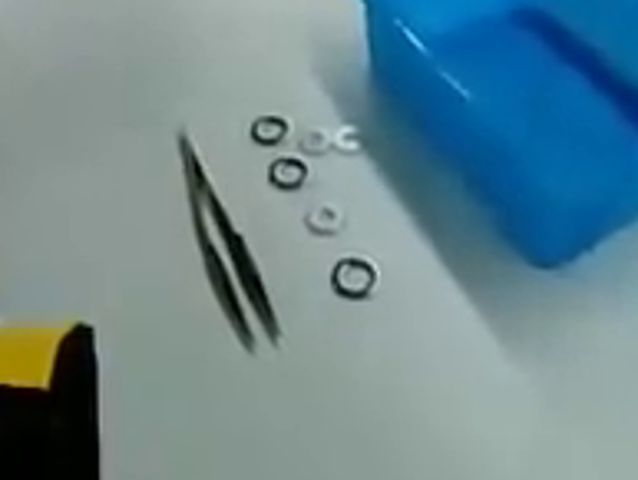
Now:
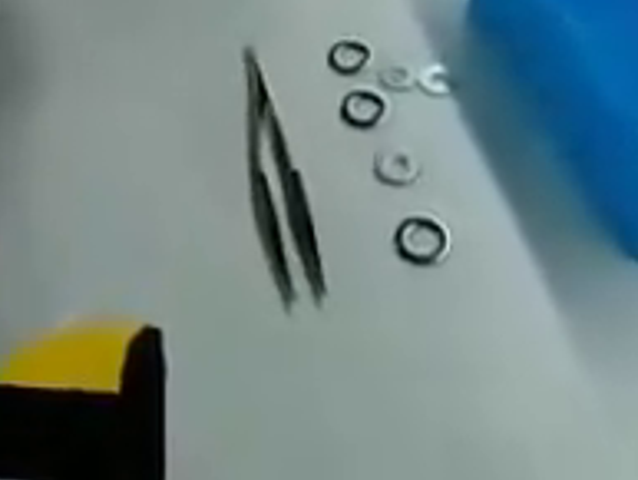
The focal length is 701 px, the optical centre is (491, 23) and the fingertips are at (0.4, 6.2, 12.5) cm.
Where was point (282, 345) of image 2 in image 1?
[243, 384]
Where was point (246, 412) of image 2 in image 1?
[223, 443]
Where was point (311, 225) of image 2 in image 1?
[258, 278]
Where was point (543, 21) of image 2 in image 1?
[435, 75]
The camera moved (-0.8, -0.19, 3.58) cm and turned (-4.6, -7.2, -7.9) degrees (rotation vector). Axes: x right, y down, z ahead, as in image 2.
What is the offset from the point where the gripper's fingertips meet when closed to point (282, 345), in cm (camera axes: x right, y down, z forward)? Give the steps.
In image 1: (243, 384)
Lens distortion: too large to triangulate
Estimated depth ≈ 18.9 cm
Right of the camera ≈ -6.3 cm
Down from the camera ≈ 9.7 cm
Offset = (right, down, depth) - fingertips = (-6.3, 9.7, 18.9) - (0.4, 6.2, 12.5) = (-6.7, 3.5, 6.4) cm
Would closing now pinch that exact spot? no
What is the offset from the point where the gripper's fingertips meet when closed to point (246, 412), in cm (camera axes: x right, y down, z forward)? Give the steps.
In image 1: (223, 443)
Lens distortion: too large to triangulate
Estimated depth ≈ 17.1 cm
Right of the camera ≈ -7.1 cm
Down from the camera ≈ 11.2 cm
Offset = (right, down, depth) - fingertips = (-7.1, 11.2, 17.1) - (0.4, 6.2, 12.5) = (-7.5, 5.0, 4.6) cm
Would closing now pinch that exact spot? no
